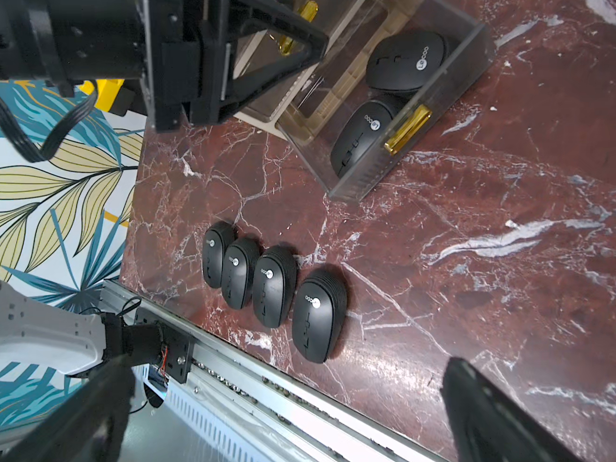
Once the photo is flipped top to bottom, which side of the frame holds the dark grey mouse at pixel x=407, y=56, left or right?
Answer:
right
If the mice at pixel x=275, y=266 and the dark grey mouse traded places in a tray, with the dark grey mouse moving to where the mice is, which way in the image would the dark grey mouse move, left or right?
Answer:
left
